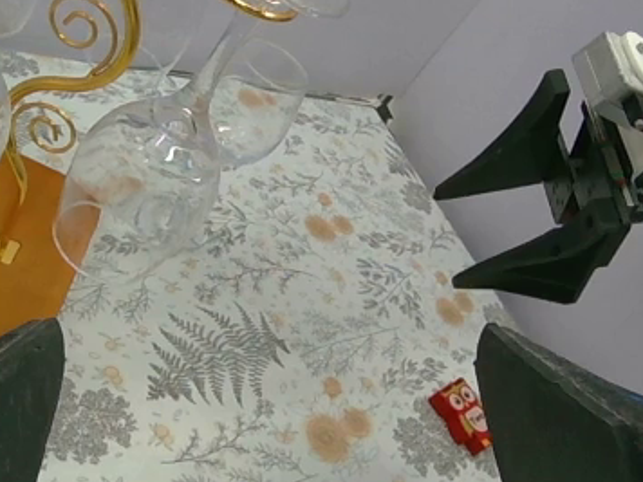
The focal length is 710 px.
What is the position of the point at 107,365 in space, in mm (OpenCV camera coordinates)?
(-164, 96, 533)

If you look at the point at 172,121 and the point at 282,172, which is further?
the point at 282,172

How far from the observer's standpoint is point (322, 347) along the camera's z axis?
0.679 meters

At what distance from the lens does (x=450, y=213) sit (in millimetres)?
1033

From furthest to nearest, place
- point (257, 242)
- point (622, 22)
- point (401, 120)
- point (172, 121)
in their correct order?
point (401, 120), point (622, 22), point (257, 242), point (172, 121)

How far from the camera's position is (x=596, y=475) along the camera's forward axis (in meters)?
0.097

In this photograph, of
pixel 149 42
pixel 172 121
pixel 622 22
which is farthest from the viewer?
pixel 622 22

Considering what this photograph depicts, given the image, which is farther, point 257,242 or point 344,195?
point 344,195

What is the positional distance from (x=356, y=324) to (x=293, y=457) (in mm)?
189

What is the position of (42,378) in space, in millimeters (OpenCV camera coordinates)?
(-54, 27, 134)

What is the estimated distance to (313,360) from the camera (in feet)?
2.171

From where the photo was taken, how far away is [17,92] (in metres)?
0.430

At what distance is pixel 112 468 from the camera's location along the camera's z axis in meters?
0.483

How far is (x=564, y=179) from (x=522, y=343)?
380mm

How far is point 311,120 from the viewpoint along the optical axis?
94.7cm

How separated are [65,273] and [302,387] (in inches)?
9.02

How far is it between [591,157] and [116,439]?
0.370m

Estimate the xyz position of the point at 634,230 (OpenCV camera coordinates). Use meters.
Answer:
(0.364, -0.012, 0.846)

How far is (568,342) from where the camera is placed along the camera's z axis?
0.936 metres

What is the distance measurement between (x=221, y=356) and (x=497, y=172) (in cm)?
27.3

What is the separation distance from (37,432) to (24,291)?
414 mm

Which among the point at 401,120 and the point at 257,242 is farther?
the point at 401,120

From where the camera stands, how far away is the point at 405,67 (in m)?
1.079
